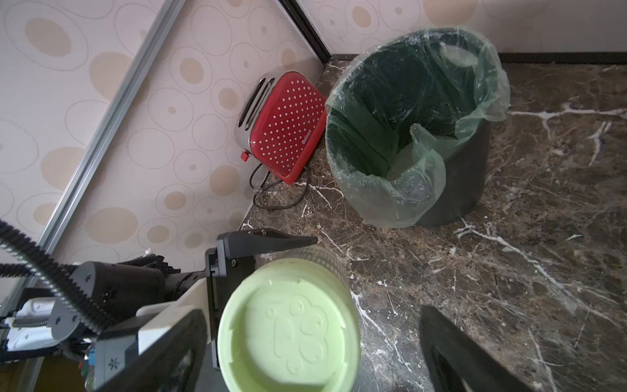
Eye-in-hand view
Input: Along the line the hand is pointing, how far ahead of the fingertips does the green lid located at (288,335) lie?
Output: 13 millimetres
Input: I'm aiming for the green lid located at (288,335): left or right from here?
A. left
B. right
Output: A
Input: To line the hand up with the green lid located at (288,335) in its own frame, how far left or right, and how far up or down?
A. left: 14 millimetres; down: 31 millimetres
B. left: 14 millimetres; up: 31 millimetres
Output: A
